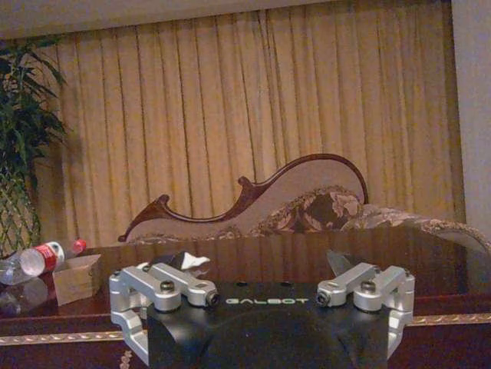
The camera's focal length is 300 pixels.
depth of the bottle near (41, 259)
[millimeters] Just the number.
641

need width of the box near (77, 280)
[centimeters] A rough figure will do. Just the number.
7

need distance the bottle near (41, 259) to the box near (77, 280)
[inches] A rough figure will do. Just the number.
9

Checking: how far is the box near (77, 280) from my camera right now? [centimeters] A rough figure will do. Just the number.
49

